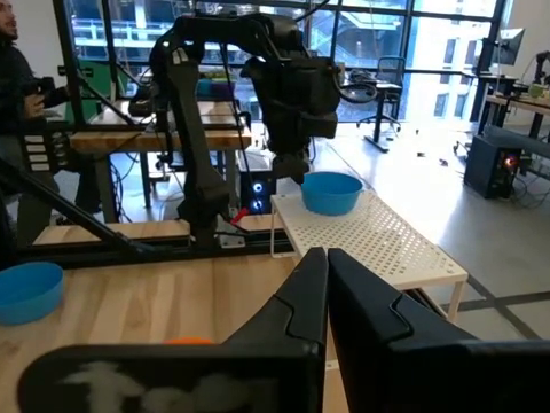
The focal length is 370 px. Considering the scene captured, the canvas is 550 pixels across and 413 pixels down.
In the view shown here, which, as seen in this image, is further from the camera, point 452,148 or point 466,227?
point 452,148

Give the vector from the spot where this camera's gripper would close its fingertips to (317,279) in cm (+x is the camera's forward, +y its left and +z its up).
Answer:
(-2.5, 0.8, 0.1)

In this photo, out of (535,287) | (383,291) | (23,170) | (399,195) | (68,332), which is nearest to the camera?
(383,291)

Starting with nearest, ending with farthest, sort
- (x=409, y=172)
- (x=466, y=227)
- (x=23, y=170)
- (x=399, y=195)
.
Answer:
1. (x=23, y=170)
2. (x=466, y=227)
3. (x=399, y=195)
4. (x=409, y=172)

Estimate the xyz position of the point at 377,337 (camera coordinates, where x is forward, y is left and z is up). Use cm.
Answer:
(6.4, -1.8, -2.3)

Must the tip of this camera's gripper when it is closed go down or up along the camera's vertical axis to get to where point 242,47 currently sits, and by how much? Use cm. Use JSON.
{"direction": "up", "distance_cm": 25.0}

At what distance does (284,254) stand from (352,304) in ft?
2.41

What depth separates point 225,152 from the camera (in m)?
1.80

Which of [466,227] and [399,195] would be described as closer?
[466,227]

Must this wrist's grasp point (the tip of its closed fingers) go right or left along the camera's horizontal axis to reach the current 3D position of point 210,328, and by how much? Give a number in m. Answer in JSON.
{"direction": "left", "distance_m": 0.119}

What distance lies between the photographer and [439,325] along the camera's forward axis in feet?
0.20

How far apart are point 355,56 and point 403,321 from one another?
5.34 metres

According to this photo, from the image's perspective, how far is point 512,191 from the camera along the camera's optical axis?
3.38 meters

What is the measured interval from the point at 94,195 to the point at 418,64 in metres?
4.57

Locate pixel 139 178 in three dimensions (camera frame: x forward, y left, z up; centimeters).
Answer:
(301.1, 106.3, 22.2)

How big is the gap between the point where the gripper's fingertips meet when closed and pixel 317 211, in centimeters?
57.6

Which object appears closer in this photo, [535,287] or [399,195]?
[535,287]

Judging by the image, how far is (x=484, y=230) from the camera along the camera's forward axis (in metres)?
2.75

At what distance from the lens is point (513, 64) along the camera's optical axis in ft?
13.21

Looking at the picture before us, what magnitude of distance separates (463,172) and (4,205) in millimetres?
4219

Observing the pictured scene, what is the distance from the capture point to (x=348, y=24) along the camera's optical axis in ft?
15.53

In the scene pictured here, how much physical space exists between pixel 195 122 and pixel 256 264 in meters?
0.30

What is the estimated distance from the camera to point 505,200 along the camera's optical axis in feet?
10.92

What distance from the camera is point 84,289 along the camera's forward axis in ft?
2.24

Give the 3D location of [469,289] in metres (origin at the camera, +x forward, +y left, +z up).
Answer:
(2.060, -1.114, -0.476)

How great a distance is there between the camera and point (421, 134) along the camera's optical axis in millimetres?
5214

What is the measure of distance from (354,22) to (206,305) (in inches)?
194.75
